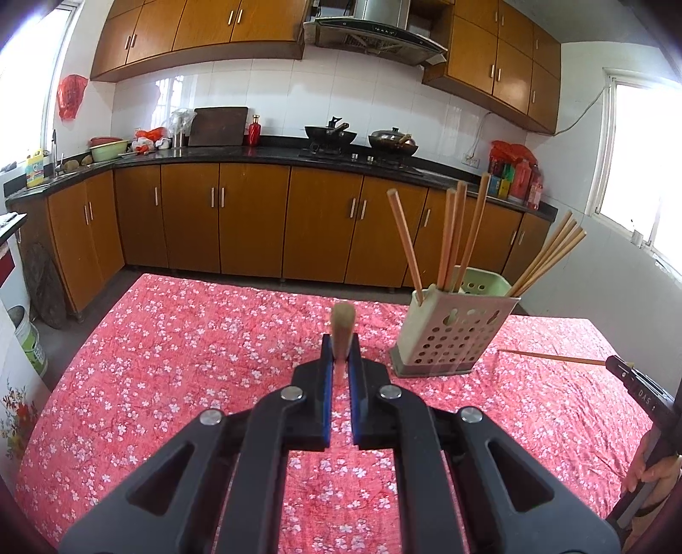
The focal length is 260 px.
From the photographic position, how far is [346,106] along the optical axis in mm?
1554

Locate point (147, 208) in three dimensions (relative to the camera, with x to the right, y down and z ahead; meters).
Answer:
(-1.146, -0.417, 1.209)

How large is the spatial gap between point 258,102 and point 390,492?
2.018 metres

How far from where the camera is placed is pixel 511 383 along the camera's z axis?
331mm

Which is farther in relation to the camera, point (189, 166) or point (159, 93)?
point (159, 93)

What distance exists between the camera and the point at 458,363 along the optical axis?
1.082 feet

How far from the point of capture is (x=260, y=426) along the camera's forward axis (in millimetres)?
62

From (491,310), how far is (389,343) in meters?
0.162

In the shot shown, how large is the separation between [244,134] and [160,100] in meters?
0.848

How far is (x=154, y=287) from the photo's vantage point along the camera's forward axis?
0.385 meters

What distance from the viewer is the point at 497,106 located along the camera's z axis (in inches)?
54.75

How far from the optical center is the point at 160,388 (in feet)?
0.774

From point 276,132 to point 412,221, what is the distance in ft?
3.652

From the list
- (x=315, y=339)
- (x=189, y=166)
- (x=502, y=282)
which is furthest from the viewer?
(x=189, y=166)

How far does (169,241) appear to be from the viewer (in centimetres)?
134.4

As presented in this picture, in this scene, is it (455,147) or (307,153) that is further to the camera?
(455,147)

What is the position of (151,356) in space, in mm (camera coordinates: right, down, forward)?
(-249, 103, 269)
